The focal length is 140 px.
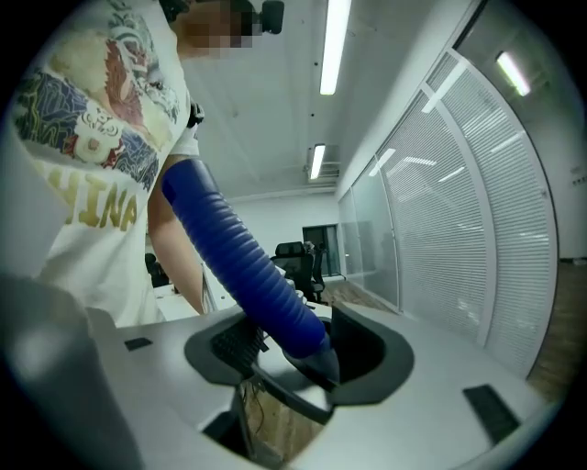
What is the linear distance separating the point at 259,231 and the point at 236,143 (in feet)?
8.542

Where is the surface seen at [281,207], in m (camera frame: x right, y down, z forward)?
(-0.481, -0.903, 4.389)

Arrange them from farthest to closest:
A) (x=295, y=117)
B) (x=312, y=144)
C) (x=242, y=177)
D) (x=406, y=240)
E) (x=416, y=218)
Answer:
(x=242, y=177) > (x=312, y=144) > (x=295, y=117) > (x=406, y=240) > (x=416, y=218)

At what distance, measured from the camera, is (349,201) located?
10.461 ft

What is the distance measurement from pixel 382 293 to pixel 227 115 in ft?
13.733

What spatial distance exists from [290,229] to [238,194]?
206.2 cm

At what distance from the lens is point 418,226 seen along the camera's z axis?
1.212 m

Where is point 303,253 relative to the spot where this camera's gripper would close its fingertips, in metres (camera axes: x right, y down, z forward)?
(0.089, 0.165, 1.480)

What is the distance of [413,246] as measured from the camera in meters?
1.320

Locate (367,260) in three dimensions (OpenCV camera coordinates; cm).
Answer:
(141.7, 50.2, 255.3)

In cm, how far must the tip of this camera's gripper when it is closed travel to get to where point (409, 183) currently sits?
185.0

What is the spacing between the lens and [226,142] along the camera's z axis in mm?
2502

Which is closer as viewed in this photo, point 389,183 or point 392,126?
point 392,126

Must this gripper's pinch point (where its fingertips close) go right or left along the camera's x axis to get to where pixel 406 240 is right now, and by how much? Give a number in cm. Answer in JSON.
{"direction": "right", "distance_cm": 135.8}

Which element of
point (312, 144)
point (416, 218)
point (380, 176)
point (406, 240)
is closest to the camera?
point (416, 218)

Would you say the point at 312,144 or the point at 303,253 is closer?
the point at 303,253

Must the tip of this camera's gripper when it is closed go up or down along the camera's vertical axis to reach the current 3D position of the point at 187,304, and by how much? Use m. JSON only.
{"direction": "down", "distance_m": 0.442}

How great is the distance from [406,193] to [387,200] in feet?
1.252

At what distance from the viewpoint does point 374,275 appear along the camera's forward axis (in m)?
2.288

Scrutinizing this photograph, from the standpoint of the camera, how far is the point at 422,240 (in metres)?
1.175

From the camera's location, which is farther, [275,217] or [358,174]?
[275,217]

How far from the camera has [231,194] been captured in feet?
14.049

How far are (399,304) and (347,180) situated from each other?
2.784 m

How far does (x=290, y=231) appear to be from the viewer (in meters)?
4.363

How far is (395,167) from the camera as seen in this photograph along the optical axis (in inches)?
56.49

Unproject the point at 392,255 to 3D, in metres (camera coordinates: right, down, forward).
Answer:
(1.372, 0.295, 1.738)

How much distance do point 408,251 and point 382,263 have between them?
0.681m
